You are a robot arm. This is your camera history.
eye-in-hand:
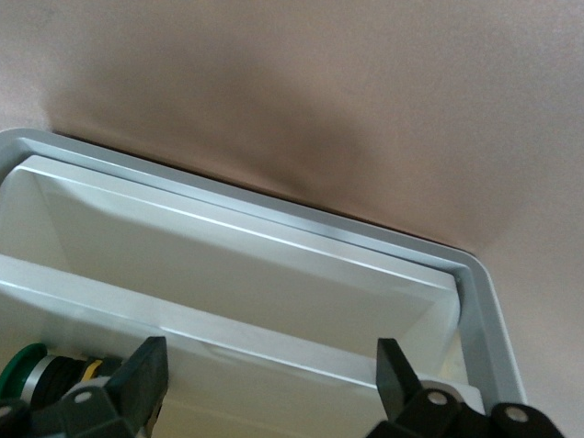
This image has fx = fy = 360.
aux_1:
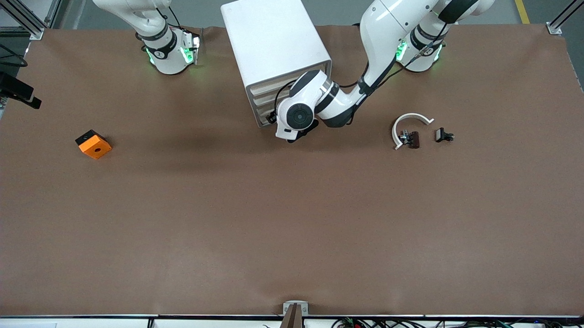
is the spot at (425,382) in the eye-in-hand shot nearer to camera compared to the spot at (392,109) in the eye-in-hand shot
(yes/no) Yes
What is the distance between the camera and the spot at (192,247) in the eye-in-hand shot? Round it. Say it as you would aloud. Twenty-one centimetres
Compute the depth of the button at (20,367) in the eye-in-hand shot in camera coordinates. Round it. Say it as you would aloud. Sixteen centimetres
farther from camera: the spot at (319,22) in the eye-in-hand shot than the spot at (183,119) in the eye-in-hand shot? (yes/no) No
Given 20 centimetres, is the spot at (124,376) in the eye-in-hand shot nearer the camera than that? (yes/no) Yes
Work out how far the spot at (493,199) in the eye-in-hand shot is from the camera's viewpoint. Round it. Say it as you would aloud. Eighteen centimetres
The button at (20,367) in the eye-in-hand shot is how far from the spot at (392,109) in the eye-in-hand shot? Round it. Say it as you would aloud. Twenty centimetres
